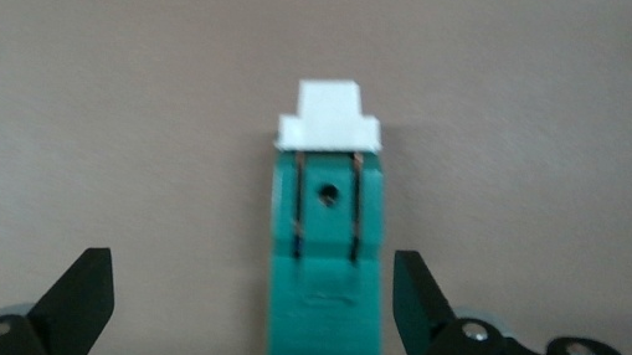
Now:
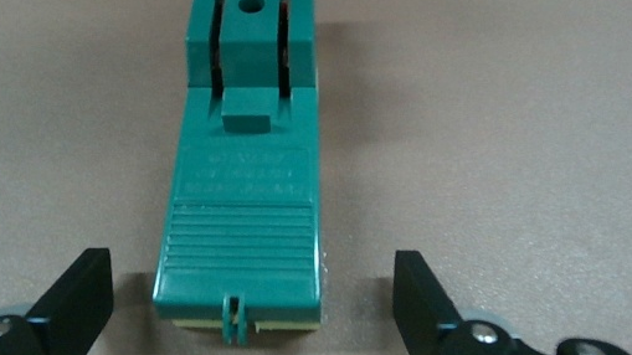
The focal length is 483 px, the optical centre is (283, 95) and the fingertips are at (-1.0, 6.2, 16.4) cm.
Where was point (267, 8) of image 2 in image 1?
[341, 199]
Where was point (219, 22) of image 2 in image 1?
[297, 203]
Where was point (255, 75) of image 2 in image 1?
[329, 253]
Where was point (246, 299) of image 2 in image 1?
out of view
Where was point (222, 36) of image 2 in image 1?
[304, 230]
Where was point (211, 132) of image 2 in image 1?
[295, 302]
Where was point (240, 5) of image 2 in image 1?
[318, 193]
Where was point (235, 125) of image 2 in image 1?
[314, 301]
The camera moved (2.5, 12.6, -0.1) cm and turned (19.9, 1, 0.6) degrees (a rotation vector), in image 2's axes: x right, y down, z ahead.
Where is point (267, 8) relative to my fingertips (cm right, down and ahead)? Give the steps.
Same point in image 1: (341, 199)
Lens distortion: small
Without the rotation = (341, 199) rotated by (-19.9, -1, -0.6) degrees = (343, 396)
Shift in y = 396 - 8 = 388 px
Pixels from centre = 396 - 95 = 301 px
Depth = (focal length × move down - pixels from centre × move ahead) / shift = (483 × 12.6 - 301 × (-0.1)) / 388 = (6085.8 - (-30.1)) / 388 = 6115.9 / 388 = 15.8 cm
Right of the camera = (x - centre x) × depth / focal length = (267 - 283) × 15.8 / 483 = -0.5 cm
Down from the camera = (y - centre y) × depth / focal length = (8 - 95) × 15.8 / 483 = -2.8 cm
From the fingertips = (right, down, depth) - fingertips = (-0.5, -2.8, 15.8) - (-1.0, 6.2, 16.4) = (0.5, -9.0, -0.6) cm
Between the fingers? no
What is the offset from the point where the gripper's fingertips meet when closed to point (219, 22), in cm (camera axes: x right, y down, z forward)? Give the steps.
Same point in image 1: (297, 203)
Lens distortion: small
Without the rotation = (297, 203) rotated by (-19.9, -1, -0.6) degrees = (292, 403)
Shift in y = 403 - 22 = 381 px
Pixels from centre = 403 - 95 = 308 px
Depth = (focal length × move down - pixels from centre × move ahead) / shift = (483 × 12.6 - 308 × (-0.1)) / 381 = (6085.8 - (-30.8)) / 381 = 6116.6 / 381 = 16.1 cm
Right of the camera = (x - centre x) × depth / focal length = (219 - 283) × 16.1 / 483 = -2.1 cm
Down from the camera = (y - centre y) × depth / focal length = (22 - 95) × 16.1 / 483 = -2.4 cm
From the fingertips = (right, down, depth) - fingertips = (-2.1, -2.4, 16.1) - (-1.0, 6.2, 16.4) = (-1.1, -8.6, -0.3) cm
Between the fingers? no
